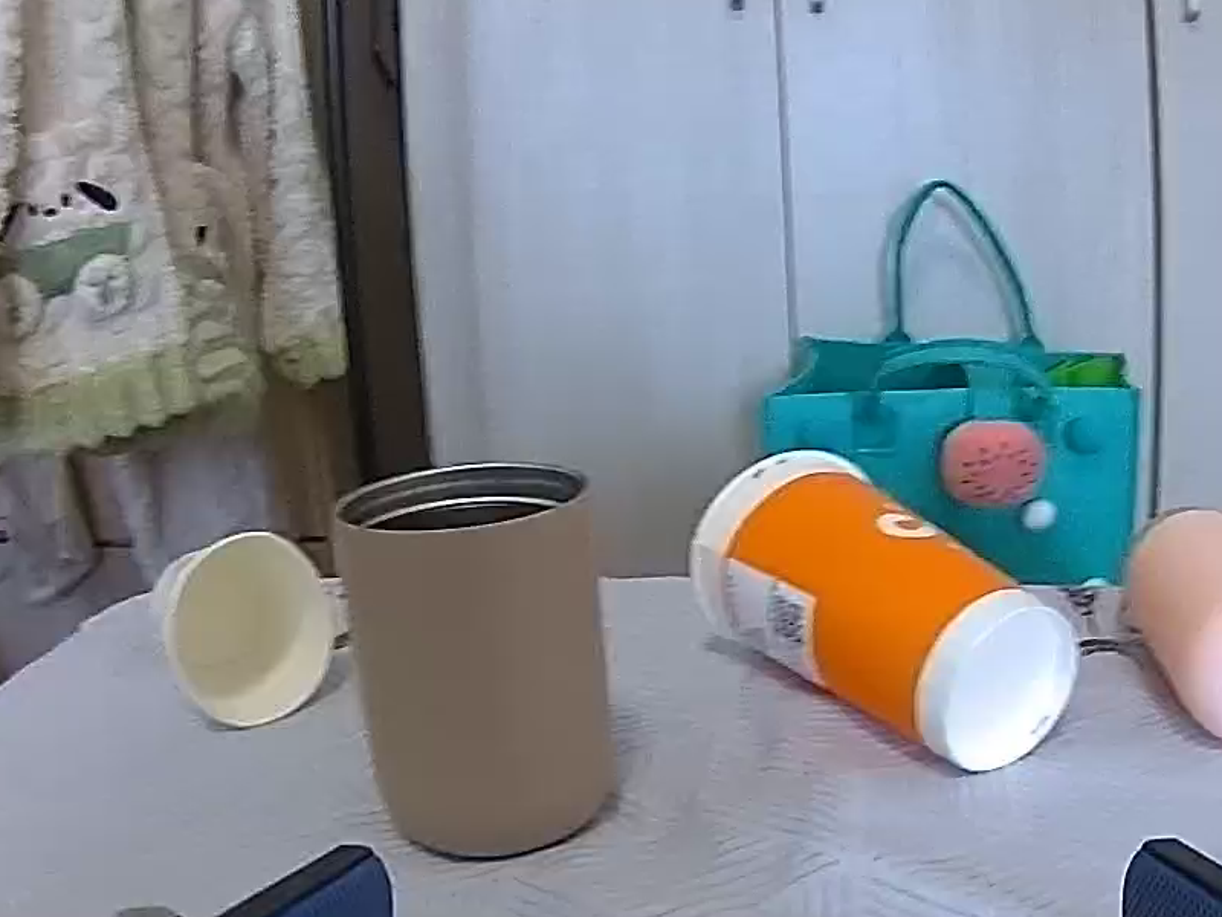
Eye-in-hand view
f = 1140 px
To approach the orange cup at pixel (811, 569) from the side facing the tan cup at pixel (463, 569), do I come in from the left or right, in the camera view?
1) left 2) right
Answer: 1)
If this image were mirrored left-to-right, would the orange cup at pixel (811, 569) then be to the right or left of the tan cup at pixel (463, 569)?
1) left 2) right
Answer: 1)
